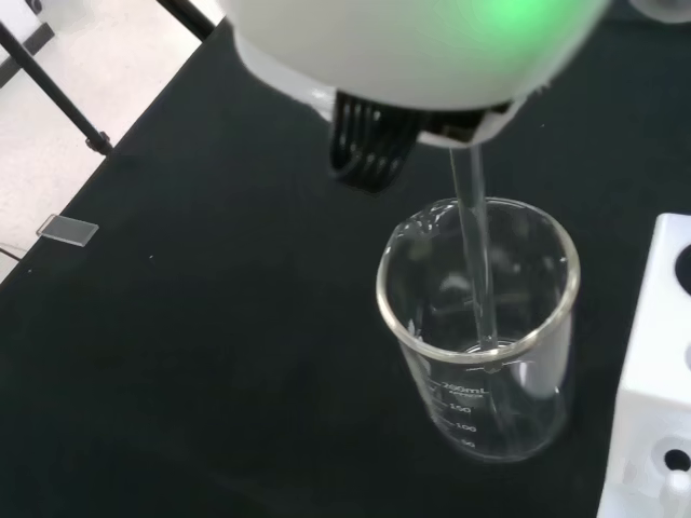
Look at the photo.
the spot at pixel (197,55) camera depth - 21.2 inches
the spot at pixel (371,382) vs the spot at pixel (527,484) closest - the spot at pixel (527,484)
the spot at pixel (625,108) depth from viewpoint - 15.0 inches
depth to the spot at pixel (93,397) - 14.0 inches
